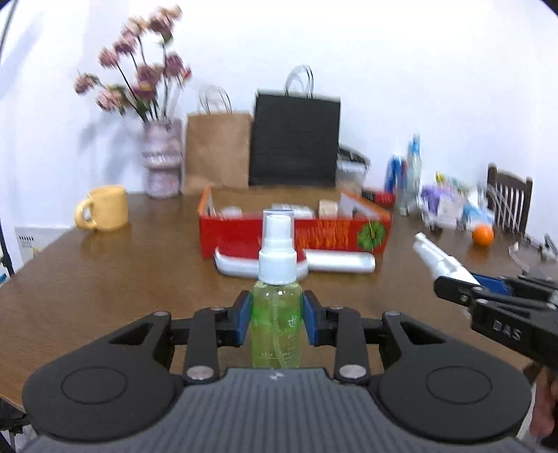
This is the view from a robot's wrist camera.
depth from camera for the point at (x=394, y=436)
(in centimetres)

3.6 centimetres.

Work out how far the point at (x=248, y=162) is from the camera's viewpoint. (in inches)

29.9 inches.

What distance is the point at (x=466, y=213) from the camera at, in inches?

26.3 inches.

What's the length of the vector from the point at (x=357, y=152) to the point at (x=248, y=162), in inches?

15.4 inches.

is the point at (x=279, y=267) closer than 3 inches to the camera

Nope.

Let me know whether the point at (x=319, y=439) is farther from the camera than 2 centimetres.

Yep.

